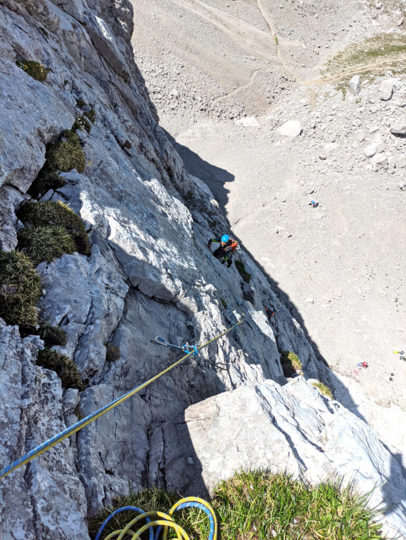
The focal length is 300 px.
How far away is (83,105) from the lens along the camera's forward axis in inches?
615

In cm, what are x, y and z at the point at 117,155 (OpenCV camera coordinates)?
(-462, -618, 1614)

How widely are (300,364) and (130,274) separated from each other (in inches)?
754

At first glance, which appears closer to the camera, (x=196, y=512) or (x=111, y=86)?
(x=196, y=512)

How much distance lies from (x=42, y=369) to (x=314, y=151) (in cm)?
6222

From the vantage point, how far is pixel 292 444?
734 cm

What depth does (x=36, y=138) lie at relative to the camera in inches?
408

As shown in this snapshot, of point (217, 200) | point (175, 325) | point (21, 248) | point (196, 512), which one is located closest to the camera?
point (196, 512)

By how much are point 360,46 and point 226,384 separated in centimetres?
9941

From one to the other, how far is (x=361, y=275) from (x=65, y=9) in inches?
1663

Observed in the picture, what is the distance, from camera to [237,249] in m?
31.0

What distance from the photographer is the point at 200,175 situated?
52.9m

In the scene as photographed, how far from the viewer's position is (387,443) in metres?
27.8

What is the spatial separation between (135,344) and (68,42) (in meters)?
19.6

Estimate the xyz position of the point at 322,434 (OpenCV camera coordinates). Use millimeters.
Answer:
(3362, 4634, 8414)

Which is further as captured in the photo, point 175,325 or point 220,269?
point 220,269

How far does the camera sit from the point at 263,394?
8875 mm

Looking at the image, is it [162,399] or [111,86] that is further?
[111,86]

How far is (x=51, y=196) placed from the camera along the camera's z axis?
10086 millimetres

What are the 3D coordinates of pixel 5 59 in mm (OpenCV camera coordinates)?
(-7274, -7770, 11000)

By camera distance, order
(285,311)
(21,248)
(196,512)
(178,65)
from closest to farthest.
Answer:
(196,512)
(21,248)
(285,311)
(178,65)

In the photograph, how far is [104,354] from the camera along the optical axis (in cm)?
764

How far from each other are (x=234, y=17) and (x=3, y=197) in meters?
93.7
